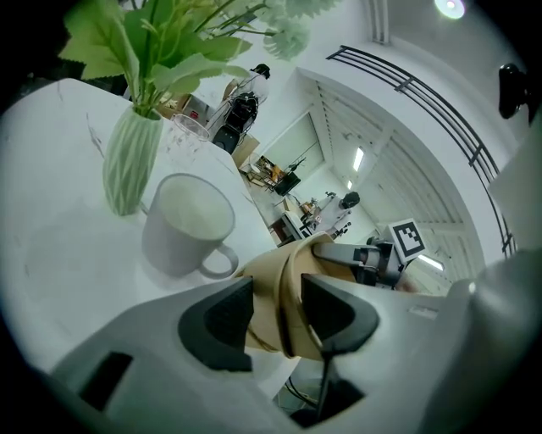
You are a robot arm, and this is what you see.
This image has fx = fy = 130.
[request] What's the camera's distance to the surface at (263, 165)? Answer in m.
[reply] Looks like 3.502 m.
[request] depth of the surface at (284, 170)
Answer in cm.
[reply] Approximately 478.1 cm.
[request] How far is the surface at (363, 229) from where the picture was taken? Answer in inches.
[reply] About 188.8 in from the camera.
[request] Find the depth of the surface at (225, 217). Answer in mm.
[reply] I'd say 121 mm.
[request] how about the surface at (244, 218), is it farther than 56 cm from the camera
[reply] No
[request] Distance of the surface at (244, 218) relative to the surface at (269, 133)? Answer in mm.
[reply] 3224 mm or so.
